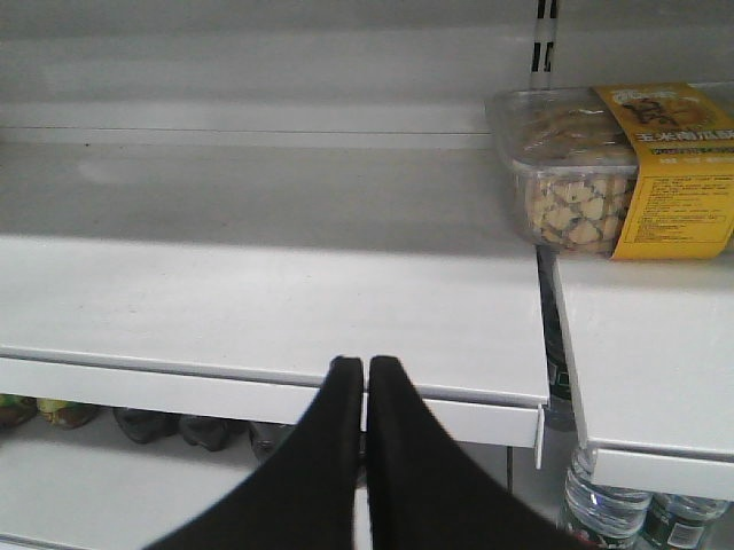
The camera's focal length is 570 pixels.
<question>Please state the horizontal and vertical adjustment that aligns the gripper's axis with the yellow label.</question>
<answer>Right by 21.3 cm, up by 1.2 cm.</answer>
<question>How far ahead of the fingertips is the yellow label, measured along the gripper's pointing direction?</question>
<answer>28.5 cm.</answer>
